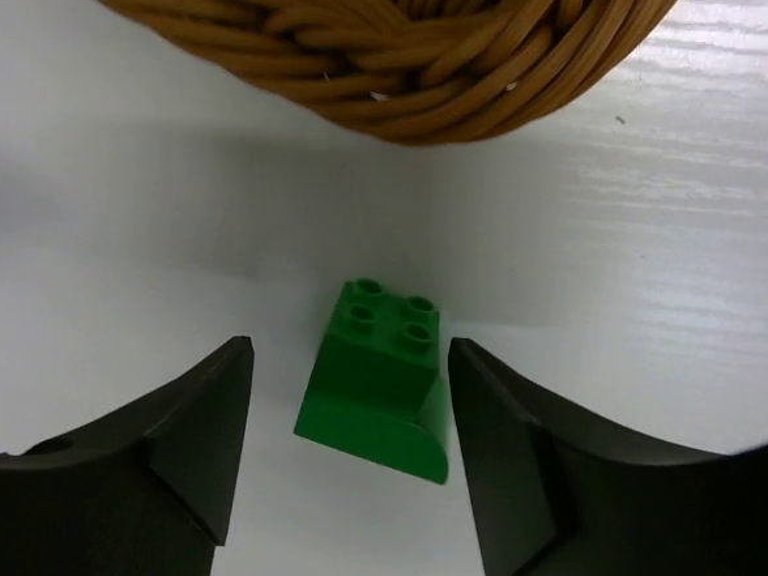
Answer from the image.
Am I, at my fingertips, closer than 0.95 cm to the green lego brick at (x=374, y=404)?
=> No
